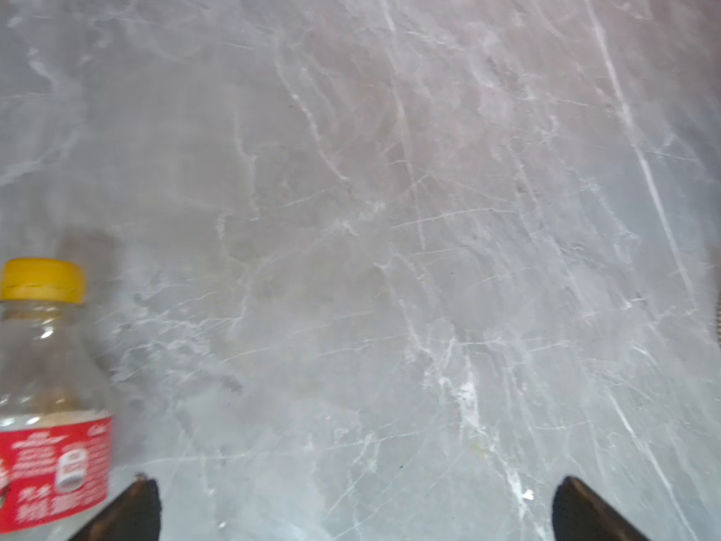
<question>Distance between end-effector fingertips and the yellow-capped bottle at (14, 417)?</question>
<answer>136 millimetres</answer>
